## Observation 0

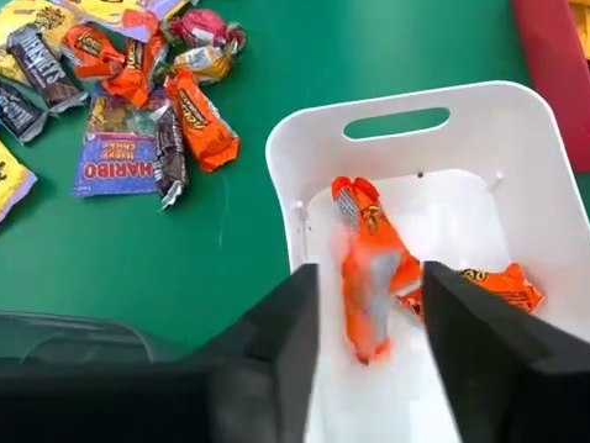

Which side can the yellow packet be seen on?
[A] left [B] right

A

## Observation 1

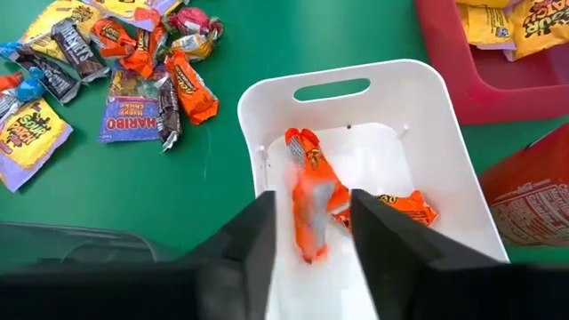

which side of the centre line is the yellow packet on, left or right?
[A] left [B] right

A

